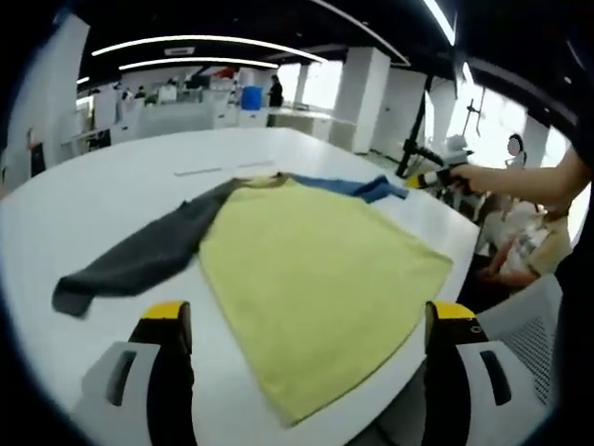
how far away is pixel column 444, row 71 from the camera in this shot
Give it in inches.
About 110.4 in
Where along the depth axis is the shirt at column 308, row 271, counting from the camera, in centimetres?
About 25.3 cm
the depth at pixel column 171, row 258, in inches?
About 8.6 in
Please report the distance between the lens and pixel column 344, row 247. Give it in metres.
About 0.302 m
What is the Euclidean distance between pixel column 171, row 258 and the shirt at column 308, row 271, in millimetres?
About 179 mm
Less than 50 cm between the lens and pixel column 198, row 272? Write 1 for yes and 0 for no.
1
